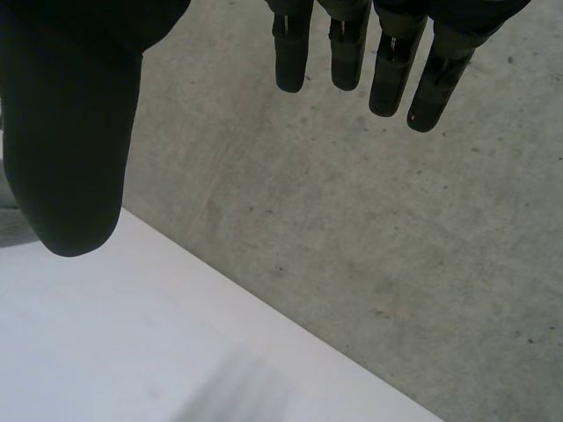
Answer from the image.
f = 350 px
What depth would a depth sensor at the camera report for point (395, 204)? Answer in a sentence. In this image, the depth of point (395, 204) is roughly 62.8 centimeters.
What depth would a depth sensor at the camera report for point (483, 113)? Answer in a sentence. In this image, the depth of point (483, 113) is roughly 58.0 centimeters.
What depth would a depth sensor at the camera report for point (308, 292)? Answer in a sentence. In this image, the depth of point (308, 292) is roughly 68.3 centimeters.
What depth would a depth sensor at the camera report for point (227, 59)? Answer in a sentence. In this image, the depth of point (227, 59) is roughly 69.1 centimeters.
